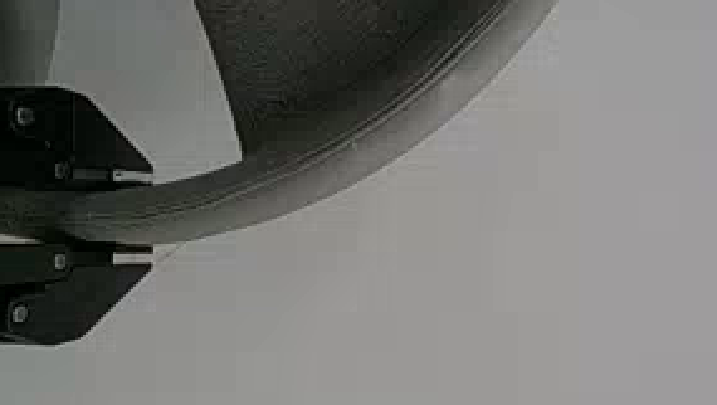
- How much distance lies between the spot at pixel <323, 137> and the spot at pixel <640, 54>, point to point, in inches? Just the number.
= 7.6
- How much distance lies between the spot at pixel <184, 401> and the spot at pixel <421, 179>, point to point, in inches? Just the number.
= 6.2
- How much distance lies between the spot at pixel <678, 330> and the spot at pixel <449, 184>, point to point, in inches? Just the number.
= 5.0
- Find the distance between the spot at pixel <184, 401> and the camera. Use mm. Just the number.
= 263
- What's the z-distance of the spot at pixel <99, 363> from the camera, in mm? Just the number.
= 264
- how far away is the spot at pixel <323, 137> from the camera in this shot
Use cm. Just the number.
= 11.8
